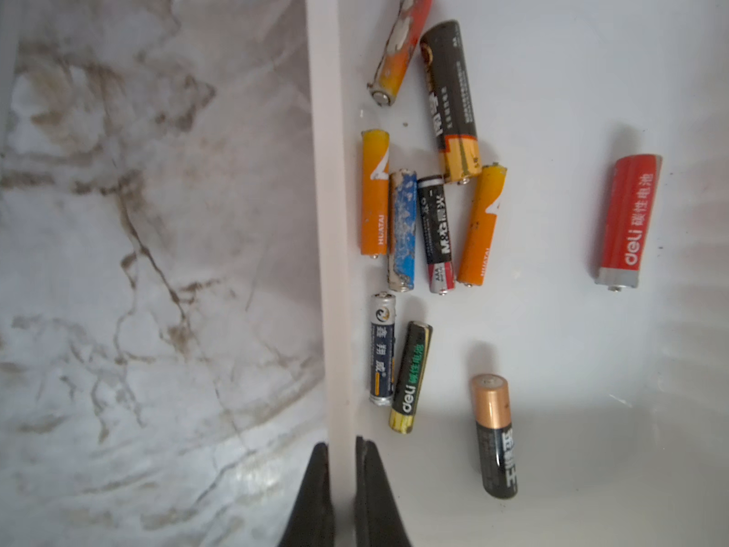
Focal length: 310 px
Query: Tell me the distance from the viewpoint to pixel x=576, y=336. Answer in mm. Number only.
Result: 148
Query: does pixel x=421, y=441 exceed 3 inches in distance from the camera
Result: yep
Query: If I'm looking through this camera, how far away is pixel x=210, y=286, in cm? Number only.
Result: 13.0
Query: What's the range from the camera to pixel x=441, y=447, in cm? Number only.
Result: 14.6
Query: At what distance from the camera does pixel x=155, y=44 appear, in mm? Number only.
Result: 119
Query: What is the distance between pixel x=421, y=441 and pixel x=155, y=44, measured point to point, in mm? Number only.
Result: 195
